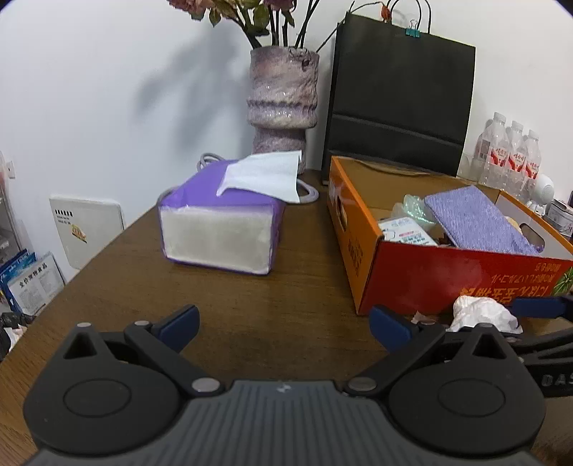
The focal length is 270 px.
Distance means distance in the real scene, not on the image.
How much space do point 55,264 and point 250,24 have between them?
4.315 ft

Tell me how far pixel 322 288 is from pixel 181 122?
21.83 inches

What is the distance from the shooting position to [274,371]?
0.514 ft

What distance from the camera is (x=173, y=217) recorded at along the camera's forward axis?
21.4 centimetres

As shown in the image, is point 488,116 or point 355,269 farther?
point 488,116

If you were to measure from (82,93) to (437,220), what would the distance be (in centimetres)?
93.9

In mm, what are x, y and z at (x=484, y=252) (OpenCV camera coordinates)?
(154, 9, 164)

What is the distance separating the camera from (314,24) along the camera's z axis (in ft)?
1.39

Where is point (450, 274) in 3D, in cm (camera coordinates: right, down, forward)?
(12.8, 2.6, 17.7)

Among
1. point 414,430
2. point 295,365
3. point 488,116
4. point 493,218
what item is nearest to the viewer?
point 414,430

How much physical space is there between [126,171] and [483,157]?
932 mm

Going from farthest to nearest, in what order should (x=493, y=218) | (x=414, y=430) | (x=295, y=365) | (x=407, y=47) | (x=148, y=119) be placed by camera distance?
(x=148, y=119), (x=407, y=47), (x=493, y=218), (x=295, y=365), (x=414, y=430)

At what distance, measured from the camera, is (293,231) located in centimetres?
31.9

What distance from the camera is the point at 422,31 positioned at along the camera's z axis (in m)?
0.38

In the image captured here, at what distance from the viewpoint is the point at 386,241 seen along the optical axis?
6.50 inches

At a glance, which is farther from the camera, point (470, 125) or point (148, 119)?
point (148, 119)

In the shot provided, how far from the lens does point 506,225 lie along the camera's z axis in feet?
0.78

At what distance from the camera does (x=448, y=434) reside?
36 millimetres

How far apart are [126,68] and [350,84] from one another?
1.893 feet

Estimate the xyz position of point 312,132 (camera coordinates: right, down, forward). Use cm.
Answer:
(6.0, -23.3, 53.6)

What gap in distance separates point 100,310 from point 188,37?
0.61m

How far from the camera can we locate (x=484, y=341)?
73 millimetres

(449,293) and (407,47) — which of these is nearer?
(449,293)
